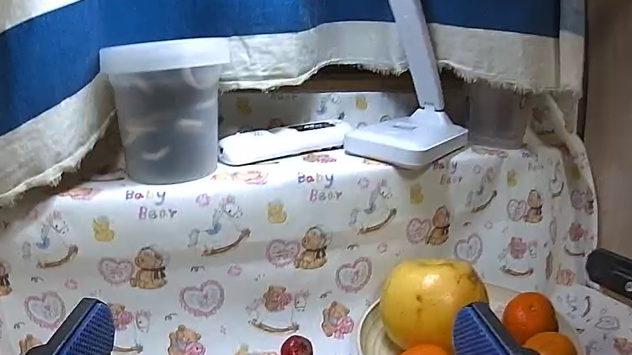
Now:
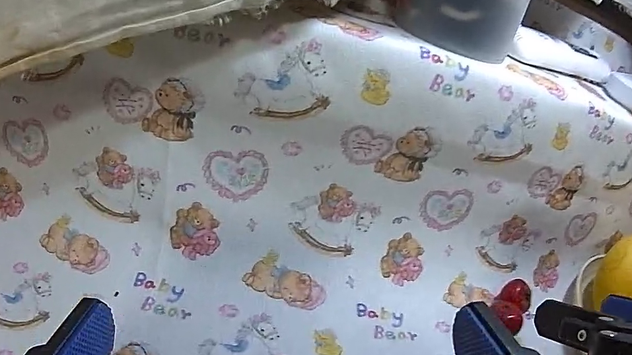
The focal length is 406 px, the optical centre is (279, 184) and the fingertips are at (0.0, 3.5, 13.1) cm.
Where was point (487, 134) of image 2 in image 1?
[200, 235]
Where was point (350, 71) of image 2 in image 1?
[83, 224]
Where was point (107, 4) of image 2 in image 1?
out of view
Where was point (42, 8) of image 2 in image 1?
out of view
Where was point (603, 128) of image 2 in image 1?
[324, 188]
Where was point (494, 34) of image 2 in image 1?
[188, 158]
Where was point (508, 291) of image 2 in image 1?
[285, 348]
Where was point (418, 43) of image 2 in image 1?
[129, 187]
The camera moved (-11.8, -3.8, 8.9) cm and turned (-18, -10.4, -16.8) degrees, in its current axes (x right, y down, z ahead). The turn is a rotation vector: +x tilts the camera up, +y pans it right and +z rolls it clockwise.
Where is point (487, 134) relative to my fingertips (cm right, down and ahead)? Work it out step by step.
Same point in image 1: (200, 235)
Lens distortion: too large to triangulate
Estimated depth ≈ 21.2 cm
Right of the camera ≈ 12.0 cm
Down from the camera ≈ -2.9 cm
From the fingertips = (right, down, depth) - fingertips = (12.0, -2.9, 21.2) - (0.0, 3.5, 13.1) = (12.0, -6.4, 8.1) cm
Between the fingers? no
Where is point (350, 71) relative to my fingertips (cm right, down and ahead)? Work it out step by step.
Same point in image 1: (83, 224)
Lens distortion: too large to triangulate
Estimated depth ≈ 19.4 cm
Right of the camera ≈ 3.5 cm
Down from the camera ≈ -5.6 cm
From the fingertips = (right, down, depth) - fingertips = (3.5, -5.6, 19.4) - (0.0, 3.5, 13.1) = (3.5, -9.1, 6.3) cm
Between the fingers? no
